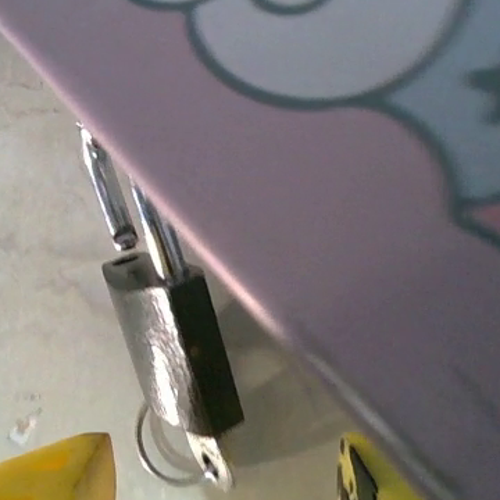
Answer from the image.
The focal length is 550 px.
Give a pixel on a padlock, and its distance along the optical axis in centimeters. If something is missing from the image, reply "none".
column 174, row 343, 9.9 centimeters
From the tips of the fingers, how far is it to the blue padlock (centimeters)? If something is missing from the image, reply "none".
none
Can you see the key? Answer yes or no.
Yes.
